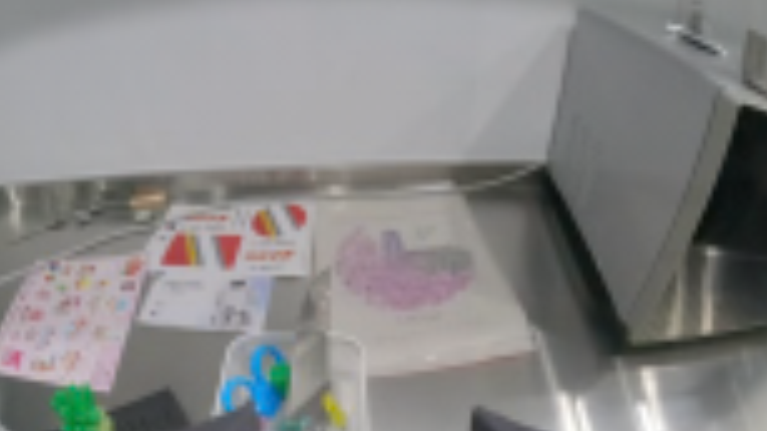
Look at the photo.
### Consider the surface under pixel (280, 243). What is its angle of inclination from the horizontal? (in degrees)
1

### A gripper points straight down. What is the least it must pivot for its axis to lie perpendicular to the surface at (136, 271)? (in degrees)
0

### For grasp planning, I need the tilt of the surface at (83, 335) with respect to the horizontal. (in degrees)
0

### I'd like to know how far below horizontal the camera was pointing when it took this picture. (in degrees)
36

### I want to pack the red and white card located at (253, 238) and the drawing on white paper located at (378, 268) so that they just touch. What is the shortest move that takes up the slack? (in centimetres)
3

